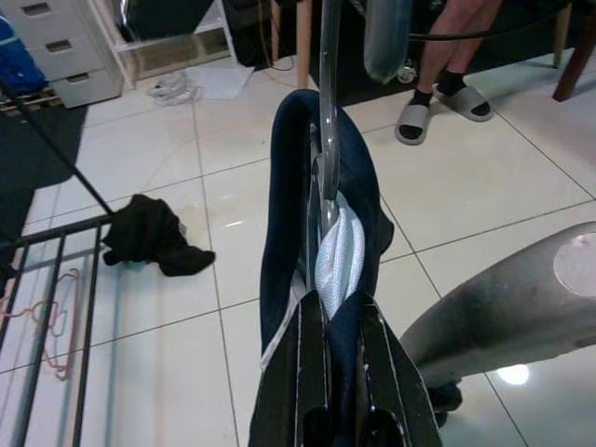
> Which is closer: pixel (191, 354), pixel (371, 363)?
pixel (371, 363)
> Is it the case that pixel (570, 91) lies farther from the camera than pixel (19, 292)? Reply YES or NO.
YES
> Estimate depth: pixel (232, 215). Roughly is fine. Don't use digits.
one hundred twenty-three centimetres
> Report the point-to-point distance between pixel (161, 188) and pixel (570, 91). Roughly is fine. Don't use digits.
one hundred fifty-two centimetres
> what is distance of pixel (161, 188) to the camera
Roughly is fine. Don't use digits.
one hundred thirty-three centimetres
> depth of pixel (64, 284)
Roughly is fine. Don't use digits.
one hundred eight centimetres
